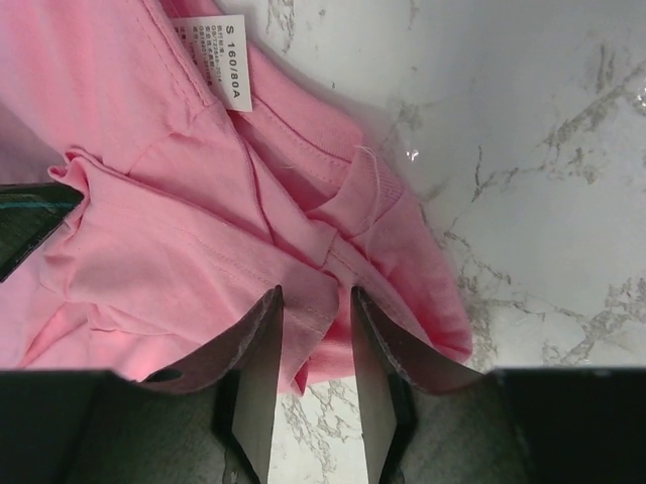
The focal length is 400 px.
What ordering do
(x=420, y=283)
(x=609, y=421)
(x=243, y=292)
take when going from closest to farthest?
1. (x=609, y=421)
2. (x=420, y=283)
3. (x=243, y=292)

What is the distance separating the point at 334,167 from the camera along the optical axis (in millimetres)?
134

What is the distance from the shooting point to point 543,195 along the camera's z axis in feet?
0.363

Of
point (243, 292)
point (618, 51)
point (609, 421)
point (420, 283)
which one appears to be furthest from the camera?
point (243, 292)

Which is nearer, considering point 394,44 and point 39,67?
point 394,44

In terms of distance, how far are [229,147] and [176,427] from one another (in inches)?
4.58

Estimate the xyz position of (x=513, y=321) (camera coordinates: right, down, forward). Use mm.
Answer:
(65, 26, 131)

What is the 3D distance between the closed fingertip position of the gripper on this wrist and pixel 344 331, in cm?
1.8

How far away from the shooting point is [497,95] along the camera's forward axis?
10.6 centimetres

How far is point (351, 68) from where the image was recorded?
0.122 meters

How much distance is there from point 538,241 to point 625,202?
23 millimetres

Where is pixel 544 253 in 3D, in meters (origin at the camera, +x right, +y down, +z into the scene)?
(0.067, 0.003, 0.117)

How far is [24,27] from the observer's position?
6.46 inches

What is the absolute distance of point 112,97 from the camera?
158 millimetres

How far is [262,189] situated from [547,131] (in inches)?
3.68

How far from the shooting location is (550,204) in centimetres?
11.1

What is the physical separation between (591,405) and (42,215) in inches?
9.30

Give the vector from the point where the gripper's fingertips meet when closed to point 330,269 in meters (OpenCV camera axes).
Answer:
(0.005, -0.011, -0.004)

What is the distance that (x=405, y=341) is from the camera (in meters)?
0.094

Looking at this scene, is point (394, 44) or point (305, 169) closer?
point (394, 44)

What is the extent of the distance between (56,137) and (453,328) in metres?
0.206

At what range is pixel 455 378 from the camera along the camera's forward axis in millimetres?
70

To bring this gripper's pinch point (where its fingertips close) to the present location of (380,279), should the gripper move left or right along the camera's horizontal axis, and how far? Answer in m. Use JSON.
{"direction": "right", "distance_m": 0.023}

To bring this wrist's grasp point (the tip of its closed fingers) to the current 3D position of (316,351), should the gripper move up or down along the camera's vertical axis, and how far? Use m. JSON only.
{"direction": "down", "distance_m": 0.022}

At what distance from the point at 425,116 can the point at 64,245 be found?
215mm

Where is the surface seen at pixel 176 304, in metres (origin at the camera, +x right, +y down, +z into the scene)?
(-0.071, 0.030, 0.193)

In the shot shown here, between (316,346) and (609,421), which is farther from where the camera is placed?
(316,346)
